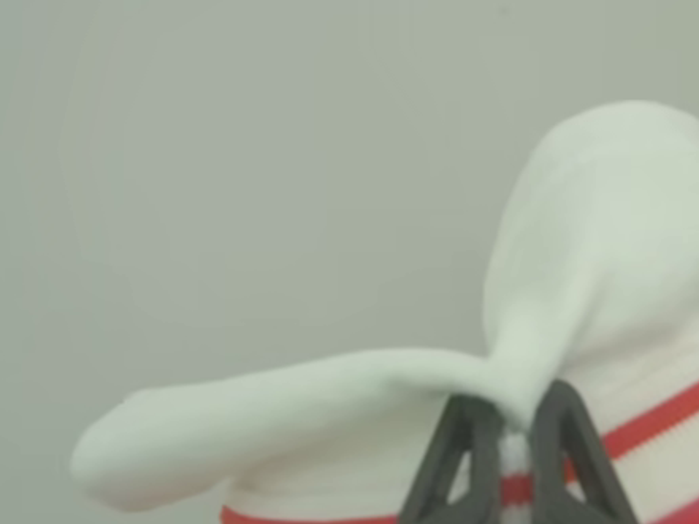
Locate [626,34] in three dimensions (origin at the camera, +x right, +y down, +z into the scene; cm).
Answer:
(21.9, -18.4, 60.2)

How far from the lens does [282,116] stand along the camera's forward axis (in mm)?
484

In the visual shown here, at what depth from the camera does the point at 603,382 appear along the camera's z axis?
104 mm

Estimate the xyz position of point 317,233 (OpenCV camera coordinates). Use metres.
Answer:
(-0.019, -0.018, 0.525)

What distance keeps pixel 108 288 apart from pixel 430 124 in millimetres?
226

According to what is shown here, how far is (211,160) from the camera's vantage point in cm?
47.3

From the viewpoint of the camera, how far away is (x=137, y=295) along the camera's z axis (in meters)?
0.48

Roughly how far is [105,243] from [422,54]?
0.22 meters

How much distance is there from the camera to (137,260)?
0.47 m

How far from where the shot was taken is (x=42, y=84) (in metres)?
0.42

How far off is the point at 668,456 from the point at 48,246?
0.40 meters

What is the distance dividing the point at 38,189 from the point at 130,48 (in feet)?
0.28

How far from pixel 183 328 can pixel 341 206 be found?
0.405 feet

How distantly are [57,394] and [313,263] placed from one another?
16.5 centimetres

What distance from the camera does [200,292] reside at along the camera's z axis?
0.50 m

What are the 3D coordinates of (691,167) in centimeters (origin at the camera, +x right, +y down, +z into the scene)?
(5.0, -1.4, 11.0)

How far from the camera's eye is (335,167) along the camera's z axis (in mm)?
514

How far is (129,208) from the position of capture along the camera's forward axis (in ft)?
1.51
